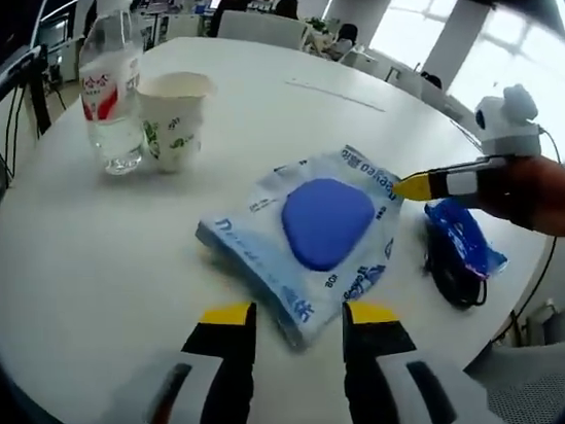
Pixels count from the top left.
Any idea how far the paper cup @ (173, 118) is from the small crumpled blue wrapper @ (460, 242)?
Best guess: 323 millimetres.

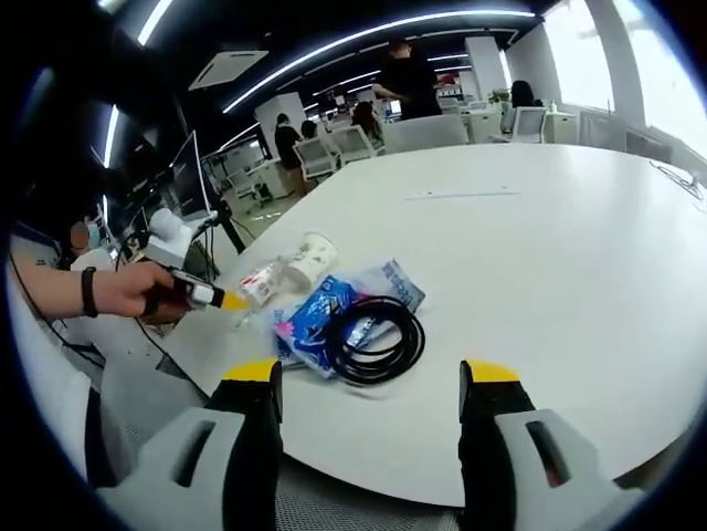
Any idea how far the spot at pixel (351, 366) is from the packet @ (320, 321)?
Best guess: 84 millimetres.

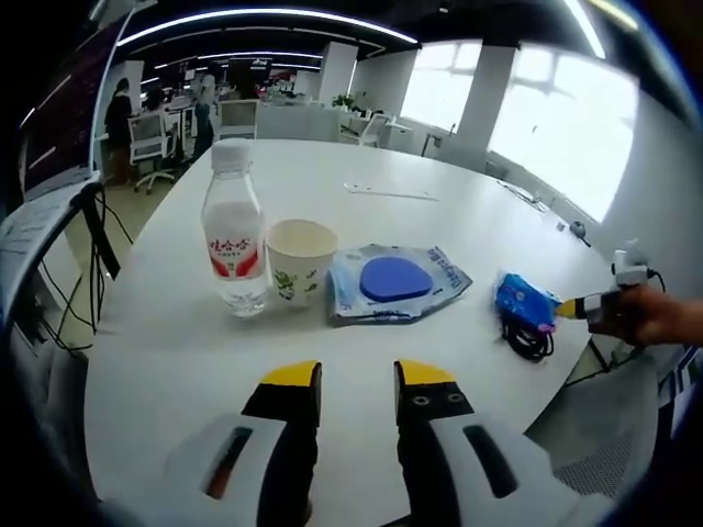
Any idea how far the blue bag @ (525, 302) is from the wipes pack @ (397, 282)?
Best guess: 222 millimetres.

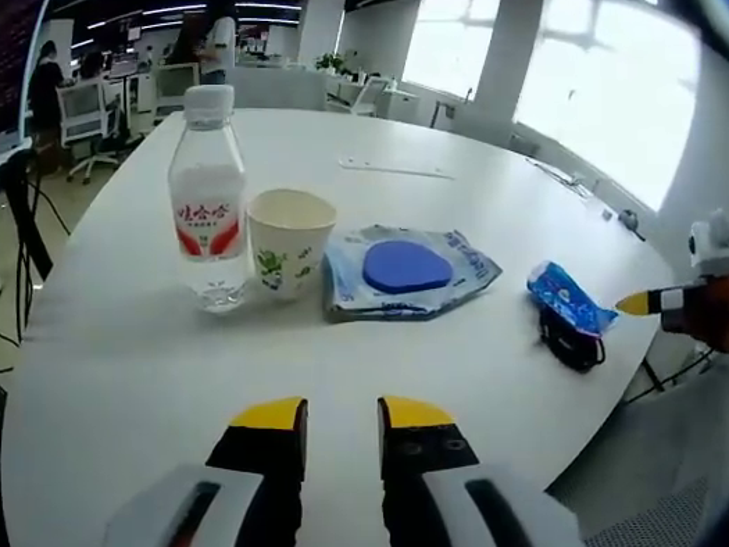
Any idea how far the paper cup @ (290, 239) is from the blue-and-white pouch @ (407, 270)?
Best guess: 146 millimetres.

